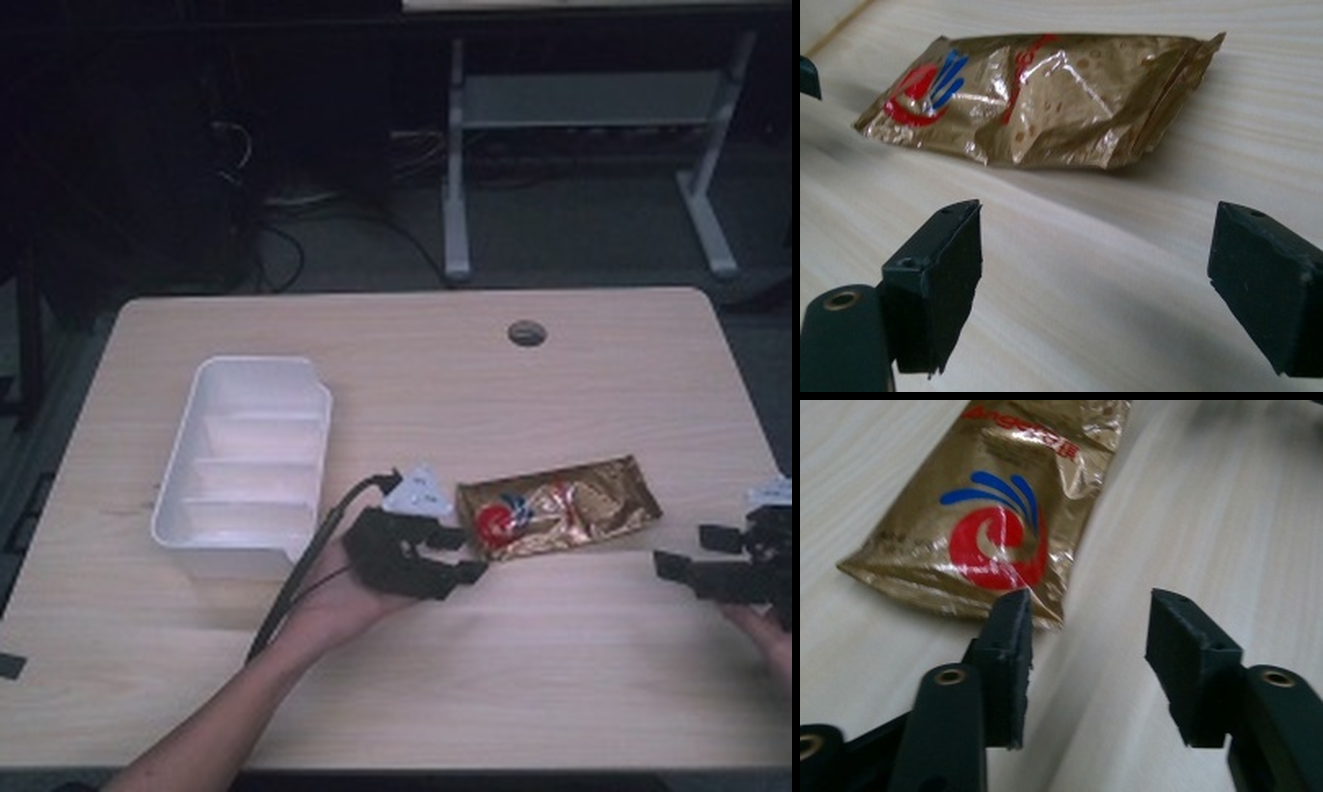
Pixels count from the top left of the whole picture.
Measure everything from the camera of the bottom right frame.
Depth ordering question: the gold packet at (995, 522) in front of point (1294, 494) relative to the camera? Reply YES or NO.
YES
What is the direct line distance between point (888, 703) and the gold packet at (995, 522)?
Roughly 3.2 inches
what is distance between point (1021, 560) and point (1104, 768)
Roughly 3.4 inches
